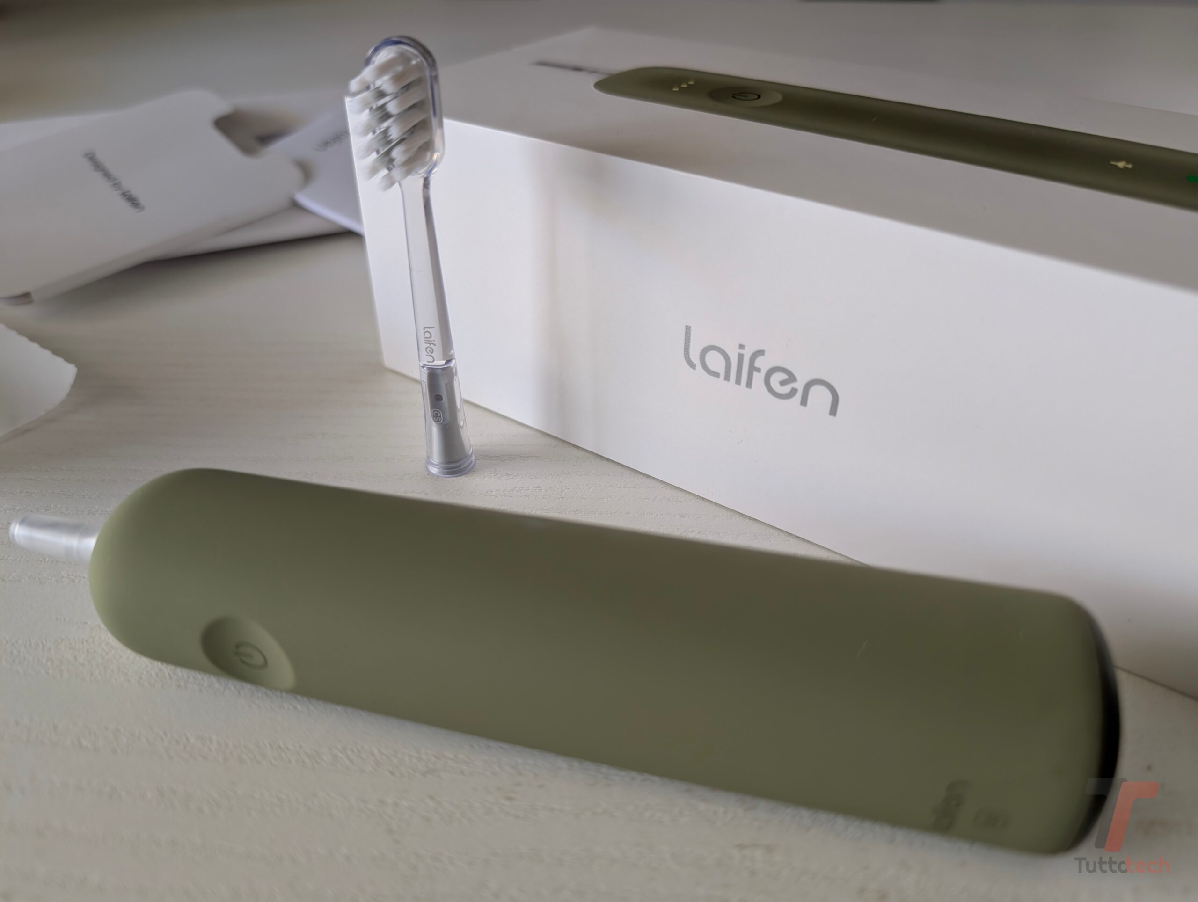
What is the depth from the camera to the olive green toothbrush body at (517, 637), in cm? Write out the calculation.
Edges: (49, 545), (1118, 722)
Physical size across the line of sight ≈ 16.0 cm
Size in the image = √((1118 − 49)² + (722 − 545)²) = 1084 px
Focal length ≈ 830 px
Depth = focal length × physical size ÷ size in the image = 830 × 16.0 ÷ 1084 = 12.3 cm
